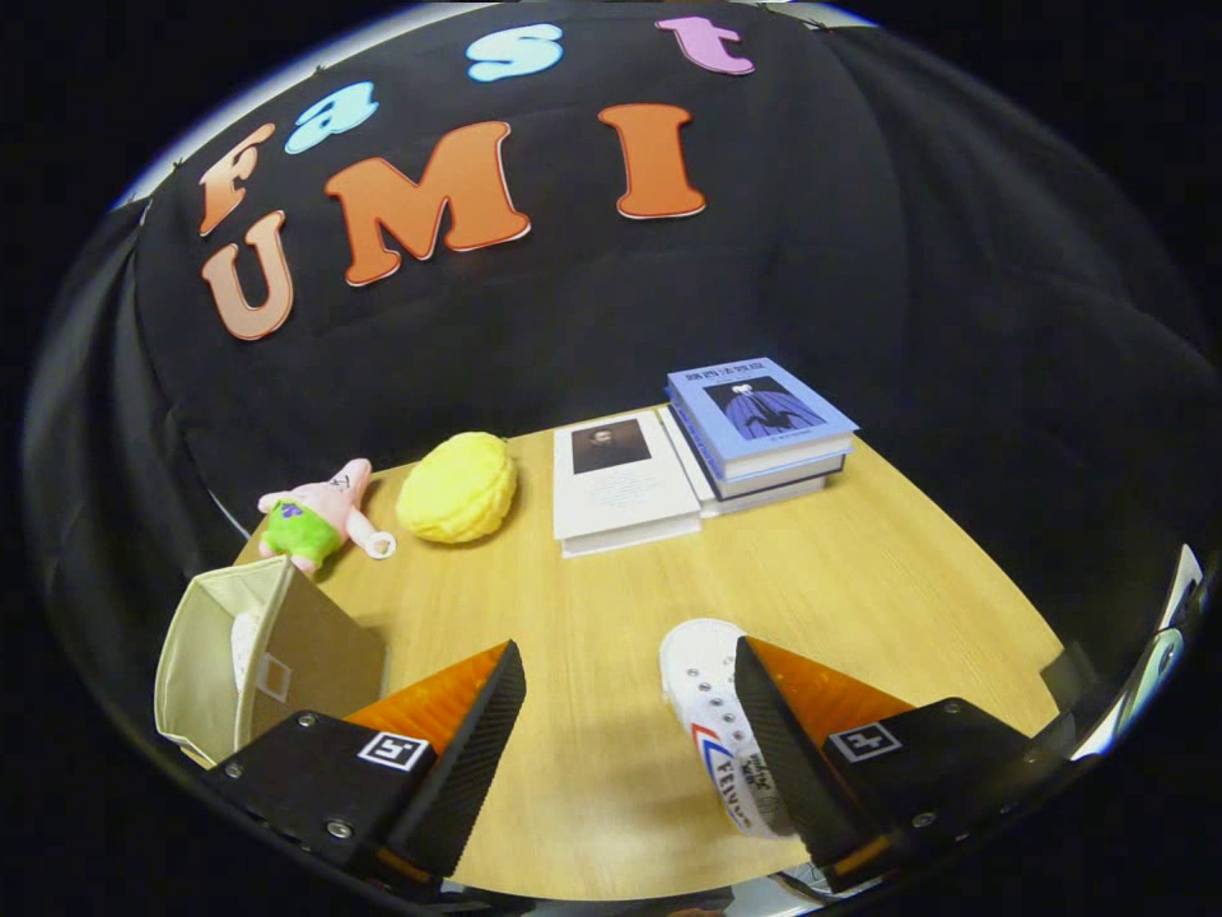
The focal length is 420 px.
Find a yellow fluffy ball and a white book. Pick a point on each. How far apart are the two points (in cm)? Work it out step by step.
Yellow fluffy ball: pixel (458, 488), depth: about 47.8 cm
White book: pixel (623, 492), depth: about 50.7 cm
Difference across the image: about 19.9 cm
Depth difference = 50.7 - 47.8 = 2.9 cm
Distance = sqrt(difference across the image^2 + depth difference^2) = sqrt(19.9^2 + 2.9^2) = 20.1 cm
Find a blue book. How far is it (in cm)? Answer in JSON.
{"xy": [764, 424], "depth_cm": 45.0}
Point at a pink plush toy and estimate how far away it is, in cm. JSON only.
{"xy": [312, 511], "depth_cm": 48.9}
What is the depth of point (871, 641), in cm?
29.0
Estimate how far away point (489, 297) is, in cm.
68.9
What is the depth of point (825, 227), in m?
0.634
